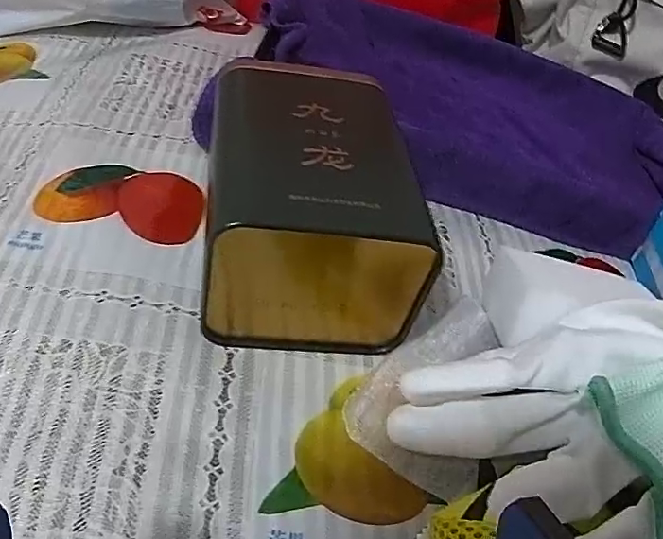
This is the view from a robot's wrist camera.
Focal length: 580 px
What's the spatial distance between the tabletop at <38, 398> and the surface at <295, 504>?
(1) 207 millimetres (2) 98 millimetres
2
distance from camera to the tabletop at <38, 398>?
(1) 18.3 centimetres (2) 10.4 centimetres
1
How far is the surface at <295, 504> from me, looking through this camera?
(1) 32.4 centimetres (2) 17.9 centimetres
2
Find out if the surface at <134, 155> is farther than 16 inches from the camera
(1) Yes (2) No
2
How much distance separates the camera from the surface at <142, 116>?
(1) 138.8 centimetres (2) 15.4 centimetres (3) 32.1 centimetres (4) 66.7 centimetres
3
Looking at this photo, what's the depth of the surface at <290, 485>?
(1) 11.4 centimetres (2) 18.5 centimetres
2
